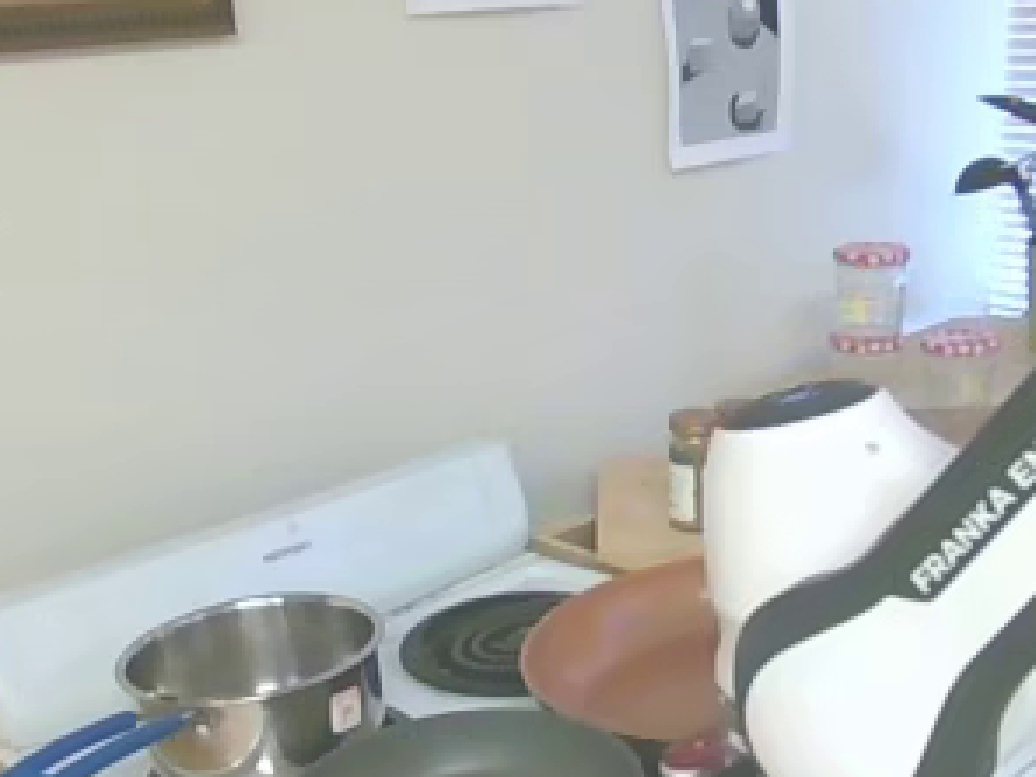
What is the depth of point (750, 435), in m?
0.555
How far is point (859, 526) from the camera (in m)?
0.553
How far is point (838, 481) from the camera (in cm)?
54.7
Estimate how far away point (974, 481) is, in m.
0.412
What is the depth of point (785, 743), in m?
0.471
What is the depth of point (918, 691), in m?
0.438
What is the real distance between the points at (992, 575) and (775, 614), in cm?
8.3
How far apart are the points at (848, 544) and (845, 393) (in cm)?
6.1
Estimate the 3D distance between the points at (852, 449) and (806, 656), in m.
0.118
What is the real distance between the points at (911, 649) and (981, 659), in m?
0.022
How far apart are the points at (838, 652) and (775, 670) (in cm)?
2.6
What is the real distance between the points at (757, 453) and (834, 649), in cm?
12.7
